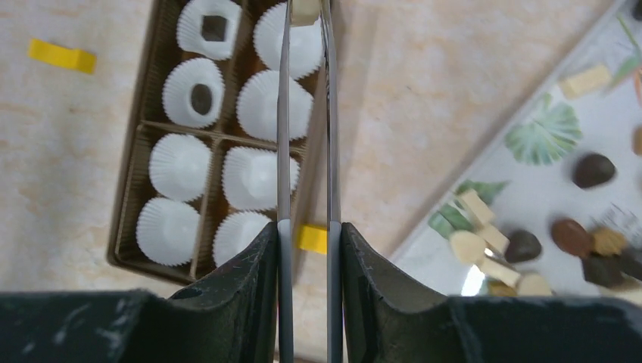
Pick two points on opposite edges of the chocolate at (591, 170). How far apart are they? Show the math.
True size ≈ 2.8 cm
Edges: (580, 159), (603, 183)
Size in the image = √((603 − 580)² + (183 − 159)²) = 33 px
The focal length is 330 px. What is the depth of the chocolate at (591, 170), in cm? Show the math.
Distance = focal length × true size / size in the image = 330 × 2.8 / 33 = 28.0 cm
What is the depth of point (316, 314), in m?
0.36
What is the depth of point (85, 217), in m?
0.42
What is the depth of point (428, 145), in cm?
34.7
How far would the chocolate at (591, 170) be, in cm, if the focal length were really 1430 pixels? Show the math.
Distance = focal length × true size / size in the image = 1430 × 2.8 / 33 = 121.3 cm
